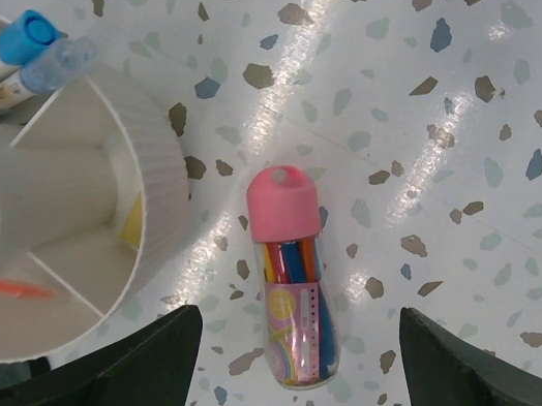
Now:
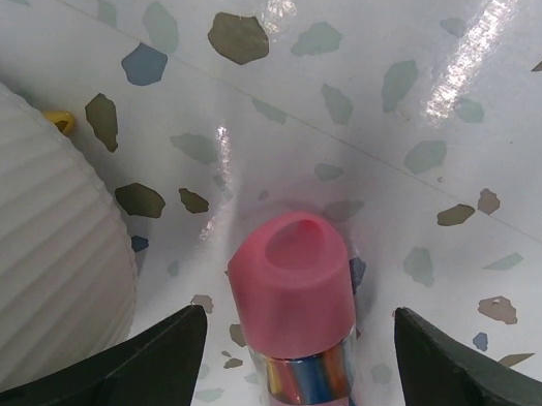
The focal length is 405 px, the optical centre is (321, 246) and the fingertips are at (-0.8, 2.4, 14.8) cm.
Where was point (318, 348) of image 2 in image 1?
[298, 235]
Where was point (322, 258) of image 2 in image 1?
[303, 182]
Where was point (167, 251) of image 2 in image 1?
[202, 203]
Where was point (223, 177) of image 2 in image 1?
[244, 152]
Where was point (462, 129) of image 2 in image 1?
[378, 125]
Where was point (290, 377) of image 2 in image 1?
[280, 260]
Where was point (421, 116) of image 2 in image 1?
[355, 118]
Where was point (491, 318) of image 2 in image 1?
[410, 252]
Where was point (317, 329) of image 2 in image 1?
[297, 221]
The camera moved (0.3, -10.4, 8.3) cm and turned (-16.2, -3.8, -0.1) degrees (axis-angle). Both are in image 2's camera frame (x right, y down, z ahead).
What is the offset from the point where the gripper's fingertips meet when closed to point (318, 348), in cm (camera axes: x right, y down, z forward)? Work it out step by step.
In image 1: (298, 235)
Lens distortion: small
With the camera's turn undone = (298, 235) rotated by (16.2, 3.8, 0.1) degrees = (325, 116)
Parallax in y = 116 − 348 = -232 px
Pixels from centre = 116 − 246 = -130 px
Depth = (focal length × move down − pixels from centre × move ahead) ÷ parallax = (405 × (-10.4) − (-130) × 8.3) ÷ (-232) = (-4212 − (-1079)) ÷ (-232) = -3133 ÷ (-232) = 13.5 cm
Right of the camera = (x − centre x) × depth ÷ focal length = (318 − 321) × 13.5 ÷ 405 = -0.1 cm
Down from the camera = (y − centre y) × depth ÷ focal length = (348 − 246) × 13.5 ÷ 405 = 3.4 cm
From the fingertips = (right, down, depth) − fingertips = (-0.1, 3.4, 13.5) − (-0.8, 2.4, 14.8) = (0.7, 1.0, -1.3) cm
Between the fingers? yes
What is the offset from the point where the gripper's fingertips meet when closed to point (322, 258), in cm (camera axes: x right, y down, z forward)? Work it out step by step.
In image 1: (303, 182)
Lens distortion: small
With the camera's turn undone = (303, 182) rotated by (16.2, 3.8, 0.1) degrees = (330, 56)
Parallax in y = 56 − 258 = -202 px
Pixels from centre = 56 − 246 = -190 px
Depth = (focal length × move down − pixels from centre × move ahead) ÷ parallax = (405 × (-10.4) − (-190) × 8.3) ÷ (-202) = (-4212 − (-1577)) ÷ (-202) = -2635 ÷ (-202) = 13.0 cm
Right of the camera = (x − centre x) × depth ÷ focal length = (322 − 321) × 13.0 ÷ 405 = 0.0 cm
Down from the camera = (y − centre y) × depth ÷ focal length = (258 − 246) × 13.0 ÷ 405 = 0.4 cm
From the fingertips = (right, down, depth) − fingertips = (0.0, 0.4, 13.0) − (-0.8, 2.4, 14.8) = (0.8, -2.0, -1.8) cm
Between the fingers? no
